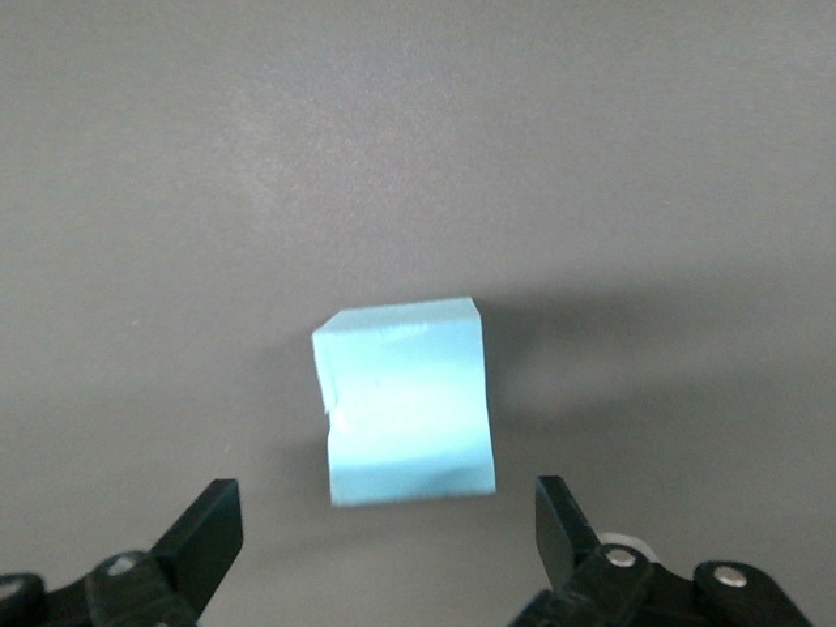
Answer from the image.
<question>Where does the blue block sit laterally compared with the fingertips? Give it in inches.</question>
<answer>right: 0.1</answer>
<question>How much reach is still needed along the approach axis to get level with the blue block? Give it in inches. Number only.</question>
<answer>0.3</answer>
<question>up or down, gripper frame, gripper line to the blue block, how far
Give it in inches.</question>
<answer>up: 1.8</answer>
